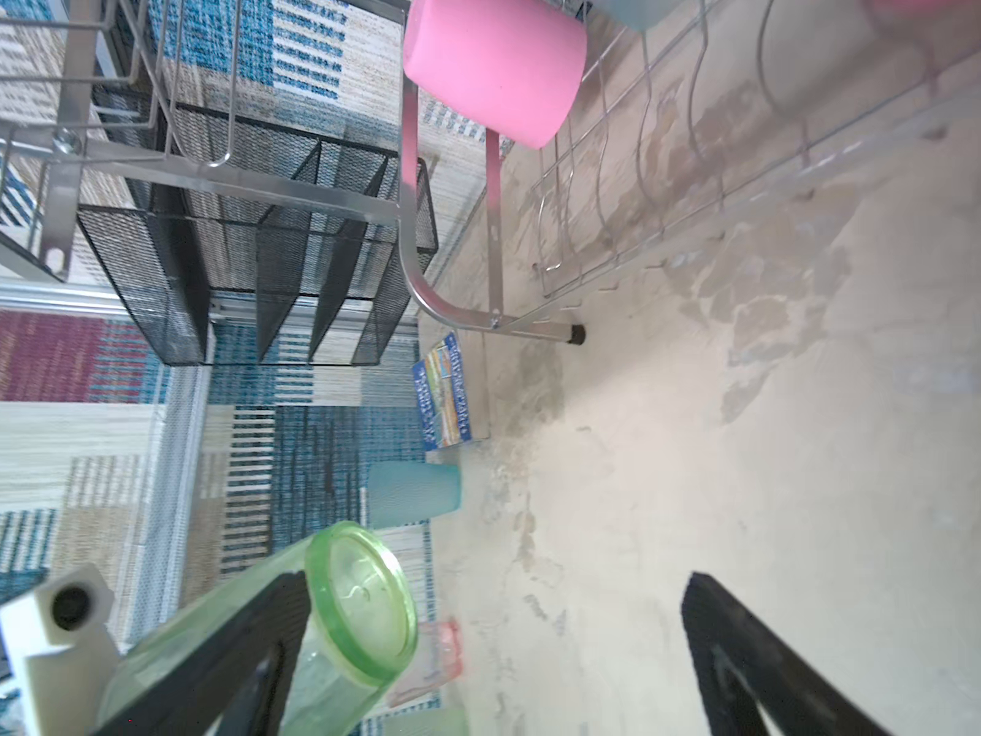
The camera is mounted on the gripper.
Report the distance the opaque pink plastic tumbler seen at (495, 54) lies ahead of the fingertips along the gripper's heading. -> Estimated 9.4 inches.
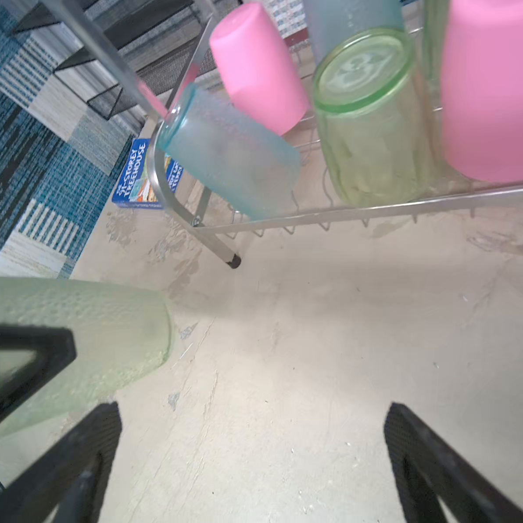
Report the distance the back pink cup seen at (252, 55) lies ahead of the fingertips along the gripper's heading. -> Estimated 10.4 inches.
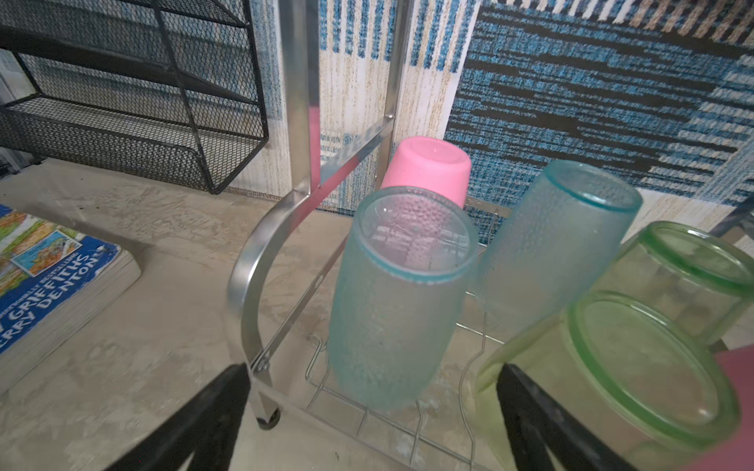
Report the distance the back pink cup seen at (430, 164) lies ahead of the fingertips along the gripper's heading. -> Estimated 5.1 inches.
